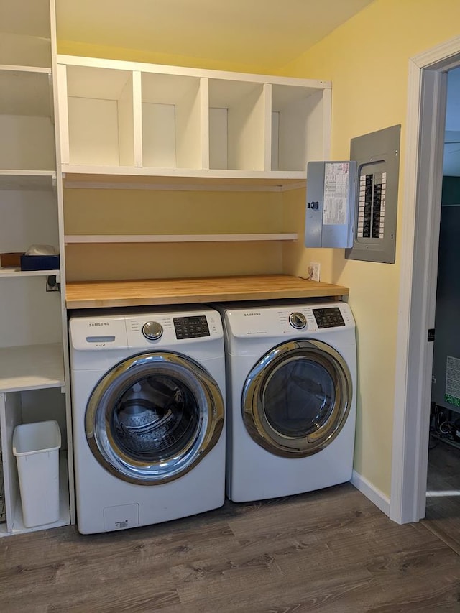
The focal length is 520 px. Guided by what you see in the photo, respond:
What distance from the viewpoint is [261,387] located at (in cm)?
245

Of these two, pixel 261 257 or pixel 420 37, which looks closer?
pixel 420 37

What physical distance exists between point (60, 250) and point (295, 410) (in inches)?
53.3

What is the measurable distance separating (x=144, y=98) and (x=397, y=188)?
4.81 feet

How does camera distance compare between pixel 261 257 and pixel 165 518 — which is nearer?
pixel 165 518

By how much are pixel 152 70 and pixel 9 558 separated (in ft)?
7.17

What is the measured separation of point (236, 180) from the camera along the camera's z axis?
110 inches

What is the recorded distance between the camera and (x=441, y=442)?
322 centimetres

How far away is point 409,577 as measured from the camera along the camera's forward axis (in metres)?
2.02

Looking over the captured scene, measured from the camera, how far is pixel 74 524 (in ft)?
7.74

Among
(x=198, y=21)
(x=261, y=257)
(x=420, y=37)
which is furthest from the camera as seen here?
(x=261, y=257)

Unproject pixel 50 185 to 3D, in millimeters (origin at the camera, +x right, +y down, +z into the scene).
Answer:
(-888, -598, 2586)

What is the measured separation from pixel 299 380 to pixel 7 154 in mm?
1907

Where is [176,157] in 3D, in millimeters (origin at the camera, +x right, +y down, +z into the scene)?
(-311, -866, 3039)

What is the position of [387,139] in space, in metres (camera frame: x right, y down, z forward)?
(0.69, -0.73, 2.30)

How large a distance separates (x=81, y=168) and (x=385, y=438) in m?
1.88

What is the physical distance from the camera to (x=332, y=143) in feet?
9.04

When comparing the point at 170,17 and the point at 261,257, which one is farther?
the point at 261,257

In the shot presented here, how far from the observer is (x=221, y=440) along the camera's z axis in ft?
7.91

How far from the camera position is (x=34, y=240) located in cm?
284

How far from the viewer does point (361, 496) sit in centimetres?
260

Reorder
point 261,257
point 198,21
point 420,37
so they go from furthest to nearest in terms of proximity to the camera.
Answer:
point 261,257
point 198,21
point 420,37

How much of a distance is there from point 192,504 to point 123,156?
1831 millimetres
